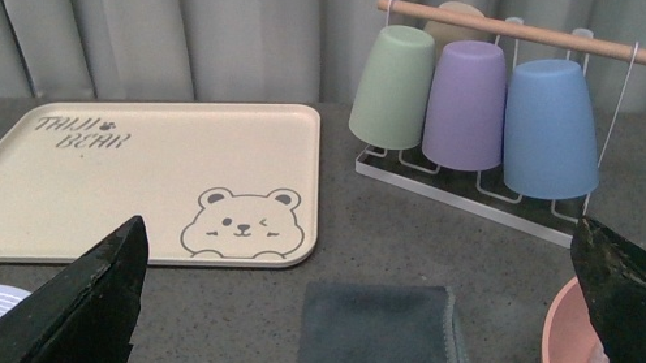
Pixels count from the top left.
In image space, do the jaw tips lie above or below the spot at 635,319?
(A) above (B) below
A
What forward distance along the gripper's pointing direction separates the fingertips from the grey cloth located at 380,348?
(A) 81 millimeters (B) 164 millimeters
B
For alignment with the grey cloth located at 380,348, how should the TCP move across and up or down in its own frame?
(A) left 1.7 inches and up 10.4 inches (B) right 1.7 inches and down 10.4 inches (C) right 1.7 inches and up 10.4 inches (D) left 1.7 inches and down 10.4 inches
B
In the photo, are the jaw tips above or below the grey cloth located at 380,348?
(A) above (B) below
A
